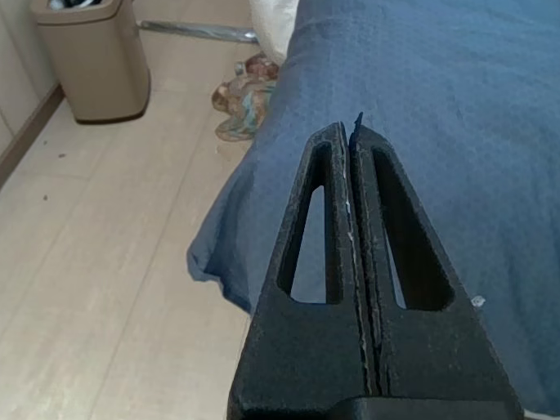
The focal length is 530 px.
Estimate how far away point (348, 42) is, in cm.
39.0
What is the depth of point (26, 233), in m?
0.937
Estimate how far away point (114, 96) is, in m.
1.108
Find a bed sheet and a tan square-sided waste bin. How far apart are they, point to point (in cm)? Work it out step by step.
Bed sheet: pixel (439, 46), depth ≈ 39.2 cm
Tan square-sided waste bin: pixel (90, 33), depth ≈ 100.6 cm
Gap across the image ≈ 52.3 cm
Depth gap = 100.6 − 39.2 = 61.4 cm
Straight-line distance = √(gap across the image² + depth gap²) = √(52.3² + 61.4²) = 80.7 cm
